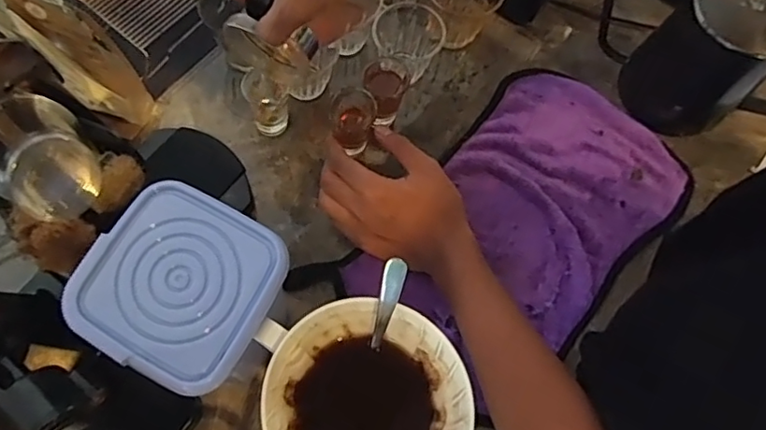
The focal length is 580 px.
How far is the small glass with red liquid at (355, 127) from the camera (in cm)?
53.5
